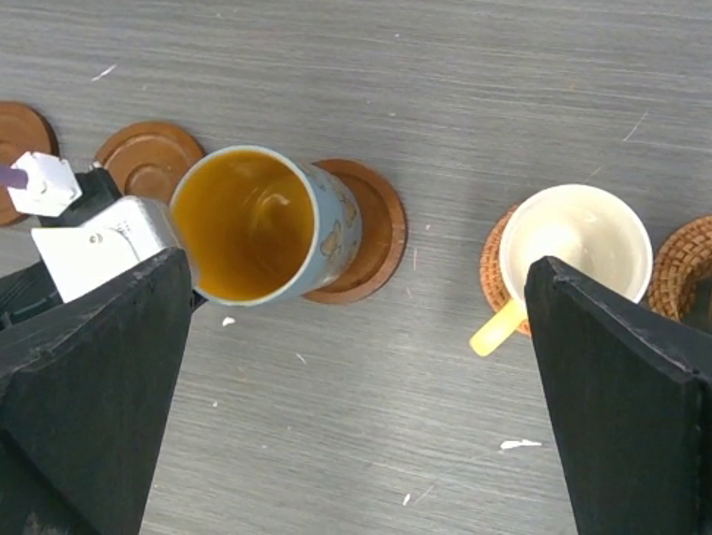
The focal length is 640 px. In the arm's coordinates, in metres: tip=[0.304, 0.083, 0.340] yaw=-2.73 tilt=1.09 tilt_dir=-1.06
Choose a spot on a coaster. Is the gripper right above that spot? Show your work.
Coaster: at (379, 230)
Where the gripper would land: (444, 303)
Gap right in the image ≈ -0.046 m
Gap up in the image ≈ 0.054 m
Image right, in the arm's axes = (cos(yaw), sin(yaw)) = (cos(-2.73), sin(-2.73)) = (-0.916, -0.400)
Image up, in the arm's axes = (-sin(yaw), cos(yaw)) = (0.400, -0.916)
Move = gap right * image right + gap up * image up = -0.046 * (-0.916, -0.400) + 0.054 * (0.400, -0.916) = (0.064, -0.031) m
New position = tip + move = (0.304, 0.083) + (0.064, -0.031) = (0.368, 0.052) m
Distance to move = sqrt(0.064^2 + (-0.031)^2) = 0.071 m
Lined up (within 0.02 m)? 0.071 >= 0.02, so no
